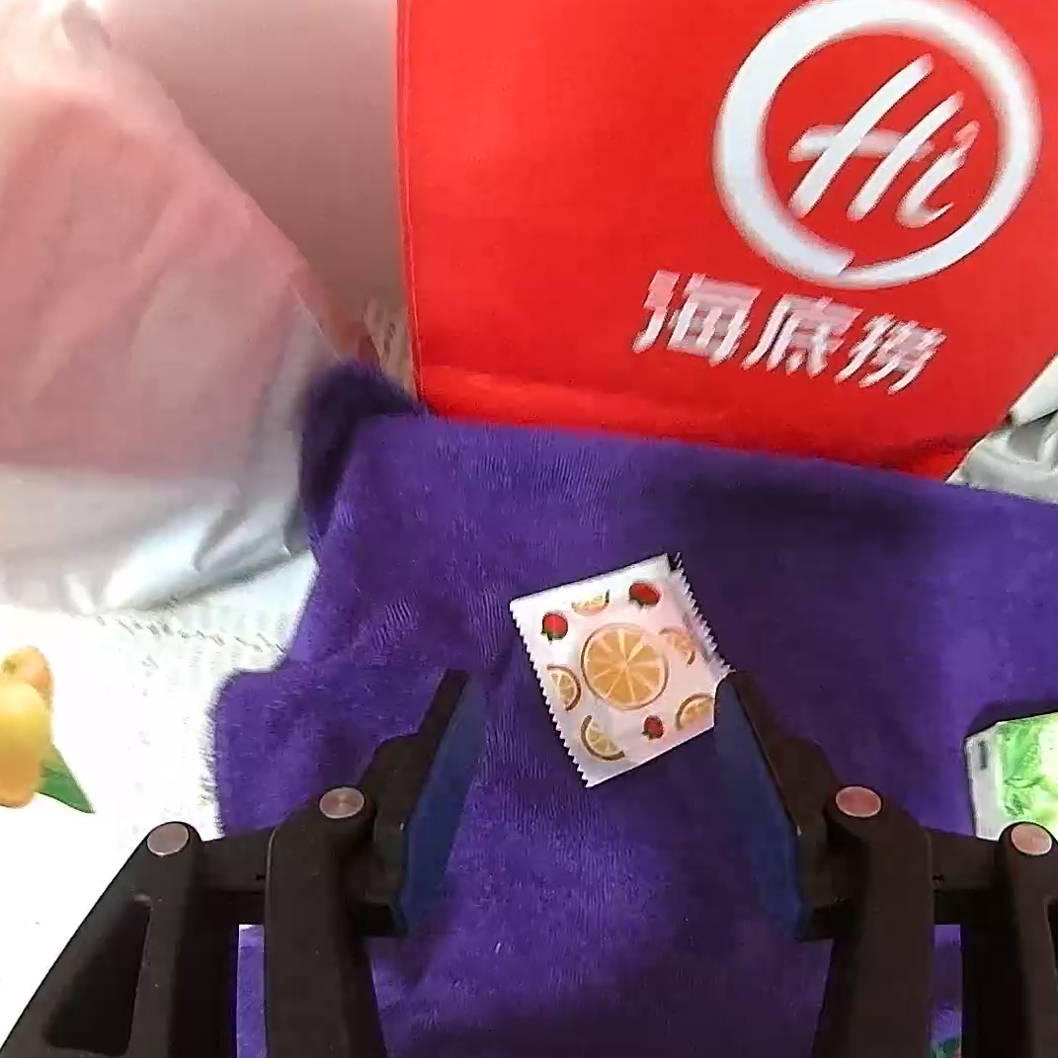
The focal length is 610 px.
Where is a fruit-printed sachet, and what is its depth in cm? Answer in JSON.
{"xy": [627, 664], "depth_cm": 19.4}
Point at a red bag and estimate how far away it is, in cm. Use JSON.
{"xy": [786, 151], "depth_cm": 11.4}
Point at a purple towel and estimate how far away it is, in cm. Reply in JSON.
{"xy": [600, 967], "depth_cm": 14.9}
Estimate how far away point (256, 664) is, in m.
0.178
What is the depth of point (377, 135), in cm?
18.5
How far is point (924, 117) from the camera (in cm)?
10.1
